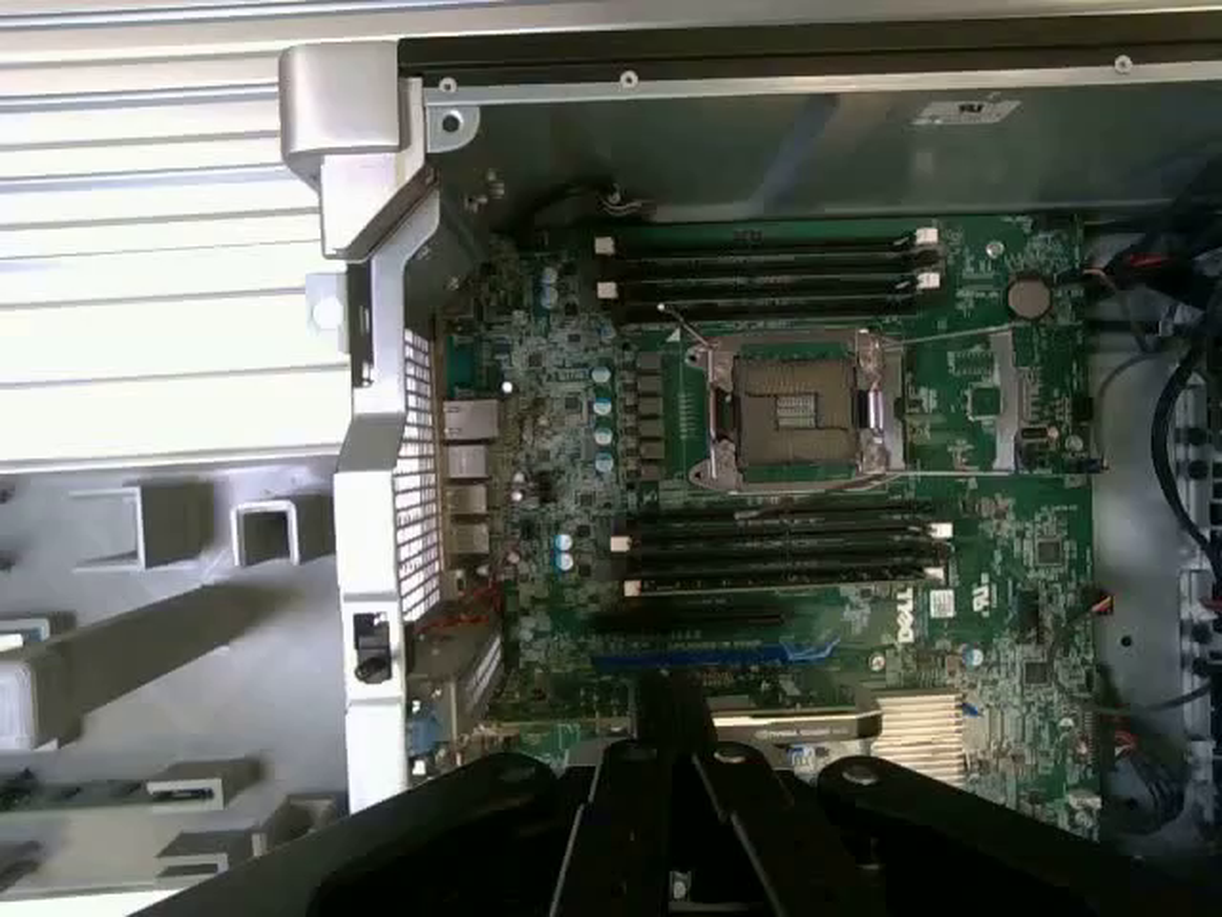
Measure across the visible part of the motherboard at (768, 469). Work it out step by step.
Physical span ≈ 23.6 cm
Opposite edges: (763, 225), (775, 746)
Span in the image = sqrt((775 - 763)^2 + (746 - 225)^2) = 521 px
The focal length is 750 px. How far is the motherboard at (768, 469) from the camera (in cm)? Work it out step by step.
Depth = focal length * physical span / span in the image = 750 * 23.6 / 521 = 34.0 cm
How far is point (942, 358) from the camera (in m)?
0.36
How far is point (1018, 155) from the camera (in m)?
0.29
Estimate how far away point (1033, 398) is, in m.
0.36
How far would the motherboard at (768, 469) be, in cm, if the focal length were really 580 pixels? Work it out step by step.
Depth = focal length * physical span / span in the image = 580 * 23.6 / 521 = 26.3 cm
